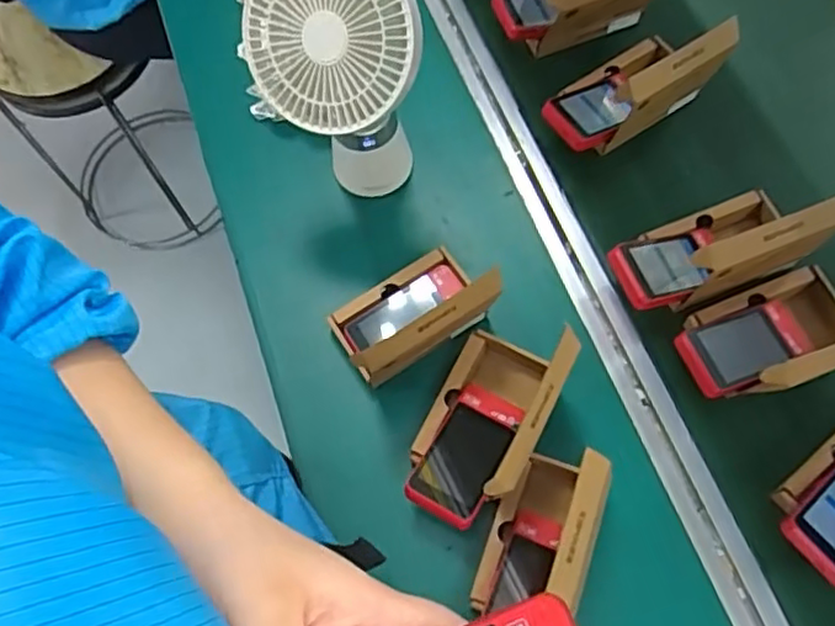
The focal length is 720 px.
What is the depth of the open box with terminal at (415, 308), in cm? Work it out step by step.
Opposite edges: (349, 360), (497, 268)
Physical size ~ 15.6 cm
Apparent size = sqrt((497 - 349)**2 + (360 - 268)**2) = 174 px
Distance from the camera = focal length * physical size / apparent size = 720 * 15.6 / 174 = 64.6 cm
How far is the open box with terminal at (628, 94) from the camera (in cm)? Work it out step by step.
Opposite edges: (555, 133), (738, 20)
Physical size ~ 22.2 cm
Apparent size = sqrt((738 - 555)**2 + (133 - 20)**2) = 215 px
Distance from the camera = focal length * physical size / apparent size = 720 * 22.2 / 215 = 74.3 cm
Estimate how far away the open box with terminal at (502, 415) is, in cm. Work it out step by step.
Opposite edges: (566, 325), (463, 530)
Physical size ~ 19.6 cm
Apparent size = sqrt((566 - 463)**2 + (530 - 325)**2) = 229 px
Distance from the camera = focal length * physical size / apparent size = 720 * 19.6 / 229 = 61.6 cm
